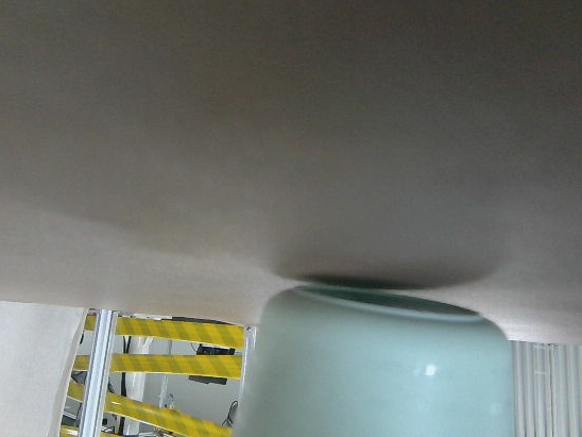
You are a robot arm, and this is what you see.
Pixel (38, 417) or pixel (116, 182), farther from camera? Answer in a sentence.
Comparing how far pixel (38, 417) and pixel (116, 182) are from the camera, the farther is pixel (38, 417).
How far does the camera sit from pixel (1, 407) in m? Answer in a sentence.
Pixel (1, 407) sits 1.162 m from the camera.
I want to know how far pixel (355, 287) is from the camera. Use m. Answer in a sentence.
Pixel (355, 287) appears at a camera distance of 0.127 m.
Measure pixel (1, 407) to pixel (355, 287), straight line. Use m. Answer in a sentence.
Measured in 3D, the distance from pixel (1, 407) to pixel (355, 287) is 1.323 m.
